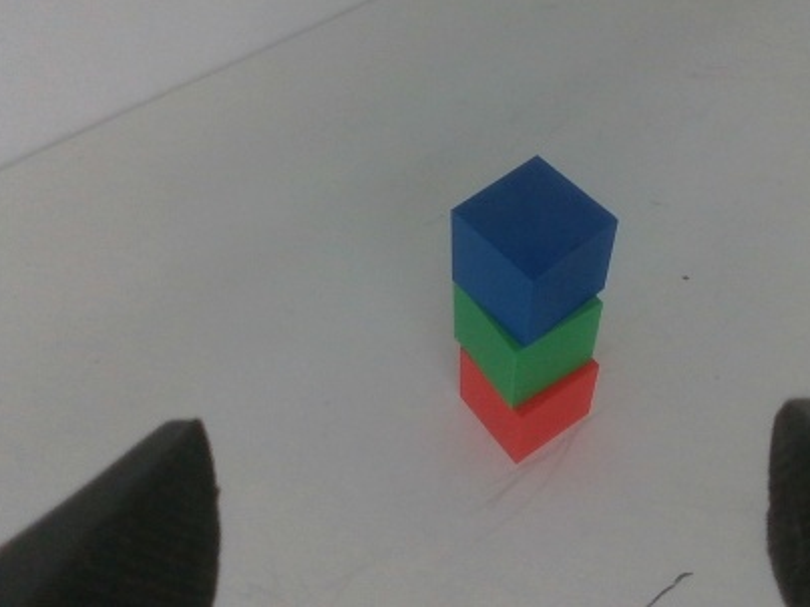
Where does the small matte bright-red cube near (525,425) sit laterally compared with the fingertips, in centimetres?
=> 2.3 cm to the right
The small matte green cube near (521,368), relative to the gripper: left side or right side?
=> right
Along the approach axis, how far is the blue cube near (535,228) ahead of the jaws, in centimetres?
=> 24.5 cm
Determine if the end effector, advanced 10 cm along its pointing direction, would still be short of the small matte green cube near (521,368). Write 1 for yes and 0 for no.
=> 1
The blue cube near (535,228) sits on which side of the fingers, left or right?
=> right
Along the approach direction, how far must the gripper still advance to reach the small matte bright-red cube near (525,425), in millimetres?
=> 282 mm
